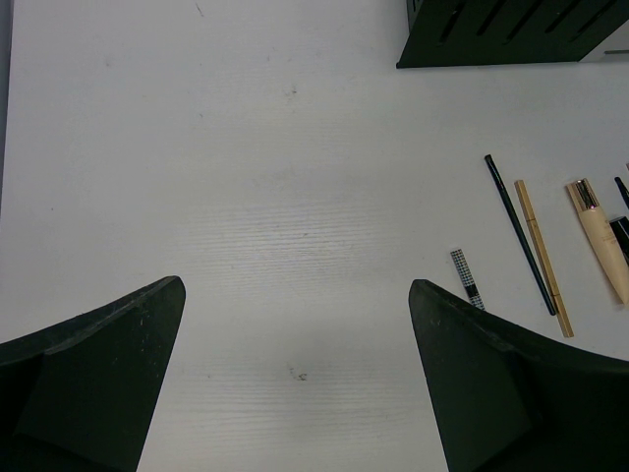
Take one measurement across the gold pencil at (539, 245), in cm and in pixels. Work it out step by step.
Real span ≈ 15.2 cm
Edge pixels: (518, 180), (569, 336)
Apparent span = √((569 - 518)² + (336 - 180)²) = 164 px
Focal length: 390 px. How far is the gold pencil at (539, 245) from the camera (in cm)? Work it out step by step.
Depth = focal length × real span / apparent span = 390 × 15.2 / 164 = 36.1 cm
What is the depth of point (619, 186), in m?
0.369
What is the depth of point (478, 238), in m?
0.364
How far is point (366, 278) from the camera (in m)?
0.359
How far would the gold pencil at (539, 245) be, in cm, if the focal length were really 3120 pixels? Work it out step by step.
Depth = focal length × real span / apparent span = 3120 × 15.2 / 164 = 289.2 cm
